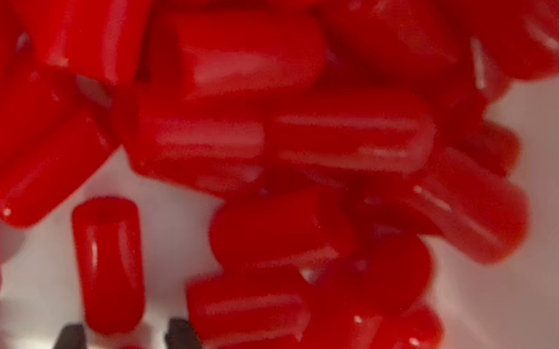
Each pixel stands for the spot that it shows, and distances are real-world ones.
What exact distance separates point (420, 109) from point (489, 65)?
0.016 metres

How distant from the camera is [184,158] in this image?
0.073 meters

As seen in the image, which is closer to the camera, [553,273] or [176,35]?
[176,35]

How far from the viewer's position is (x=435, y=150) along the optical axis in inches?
3.36

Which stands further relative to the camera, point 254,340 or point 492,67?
point 254,340

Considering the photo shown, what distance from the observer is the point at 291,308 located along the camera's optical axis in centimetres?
10.2

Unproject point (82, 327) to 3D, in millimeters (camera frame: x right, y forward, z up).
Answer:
(-38, 95, -28)

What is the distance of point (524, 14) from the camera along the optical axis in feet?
0.248

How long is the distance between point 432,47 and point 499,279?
4.9 centimetres

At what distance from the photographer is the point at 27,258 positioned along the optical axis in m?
0.087

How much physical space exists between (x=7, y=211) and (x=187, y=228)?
0.035m

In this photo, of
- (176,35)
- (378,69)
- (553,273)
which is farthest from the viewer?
(553,273)

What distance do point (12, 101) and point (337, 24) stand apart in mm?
46

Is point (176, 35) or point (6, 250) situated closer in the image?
point (176, 35)

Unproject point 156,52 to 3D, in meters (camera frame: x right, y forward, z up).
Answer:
(-0.015, 0.060, 0.014)

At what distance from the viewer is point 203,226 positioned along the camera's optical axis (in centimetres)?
9.7

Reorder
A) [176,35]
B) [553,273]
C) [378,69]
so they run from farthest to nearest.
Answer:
[553,273]
[378,69]
[176,35]

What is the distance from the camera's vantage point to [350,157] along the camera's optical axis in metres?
0.077

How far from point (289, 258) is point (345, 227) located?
0.036 feet

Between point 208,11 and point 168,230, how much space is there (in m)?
0.048

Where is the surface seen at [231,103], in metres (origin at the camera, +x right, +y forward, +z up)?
(-0.006, 0.067, 0.009)

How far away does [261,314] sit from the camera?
10.0 centimetres

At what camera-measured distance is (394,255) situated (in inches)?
4.08
